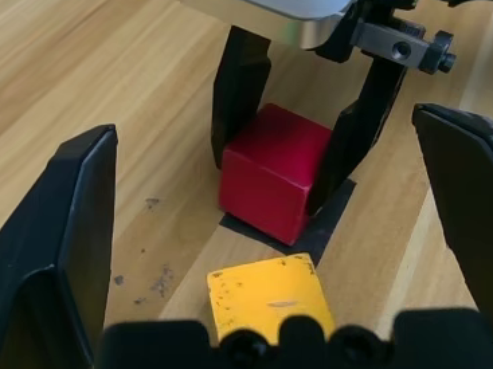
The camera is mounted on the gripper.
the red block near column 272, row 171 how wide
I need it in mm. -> Roughly 40 mm
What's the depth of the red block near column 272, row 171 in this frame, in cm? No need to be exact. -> Roughly 22 cm
